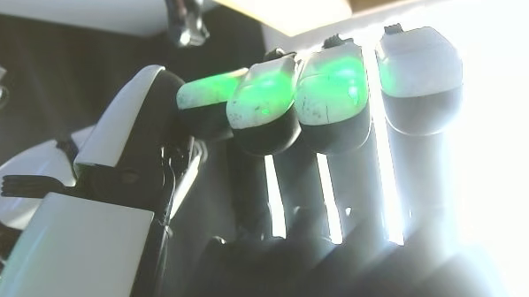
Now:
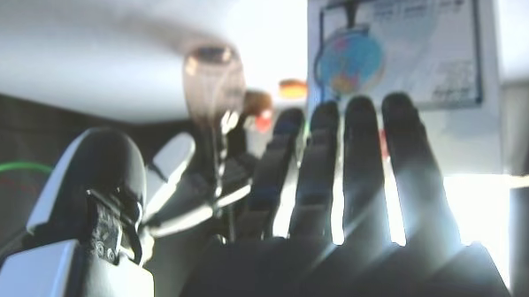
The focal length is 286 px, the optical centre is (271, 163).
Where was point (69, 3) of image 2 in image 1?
out of view
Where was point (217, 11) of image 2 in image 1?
out of view
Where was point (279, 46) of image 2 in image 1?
out of view
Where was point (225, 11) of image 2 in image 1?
out of view
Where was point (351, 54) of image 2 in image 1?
out of view
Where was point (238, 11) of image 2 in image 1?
out of view
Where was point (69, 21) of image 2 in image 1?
out of view
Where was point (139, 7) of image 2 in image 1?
out of view
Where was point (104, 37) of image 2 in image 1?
out of view
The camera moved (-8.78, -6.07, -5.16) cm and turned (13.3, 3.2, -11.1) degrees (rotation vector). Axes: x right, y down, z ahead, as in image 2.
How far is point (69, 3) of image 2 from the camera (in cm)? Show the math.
In image 1: out of view, so can't triangulate
Depth ≈ 27.9 cm
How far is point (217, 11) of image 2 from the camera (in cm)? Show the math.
In image 1: out of view, so can't triangulate
Depth ≈ 28.2 cm
